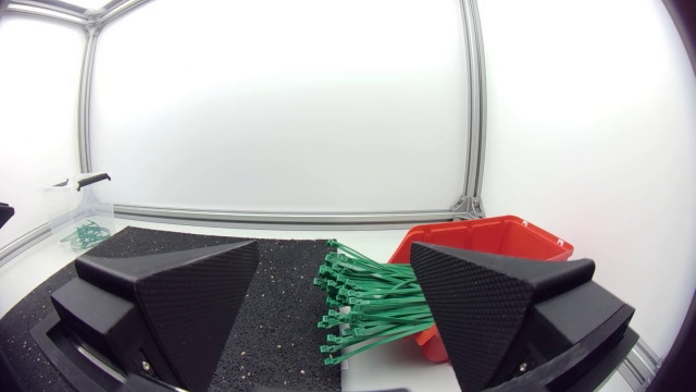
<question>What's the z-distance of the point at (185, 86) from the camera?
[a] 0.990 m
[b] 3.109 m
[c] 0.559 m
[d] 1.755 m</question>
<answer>[c]</answer>
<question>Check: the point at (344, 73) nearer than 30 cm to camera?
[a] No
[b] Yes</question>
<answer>[a]</answer>
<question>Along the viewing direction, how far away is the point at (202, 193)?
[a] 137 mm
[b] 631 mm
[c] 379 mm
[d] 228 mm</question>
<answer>[b]</answer>
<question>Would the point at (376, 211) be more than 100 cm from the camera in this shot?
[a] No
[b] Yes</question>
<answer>[a]</answer>
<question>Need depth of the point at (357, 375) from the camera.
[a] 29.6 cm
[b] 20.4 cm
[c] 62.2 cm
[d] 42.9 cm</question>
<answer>[b]</answer>
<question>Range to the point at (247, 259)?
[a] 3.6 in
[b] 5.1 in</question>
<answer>[a]</answer>
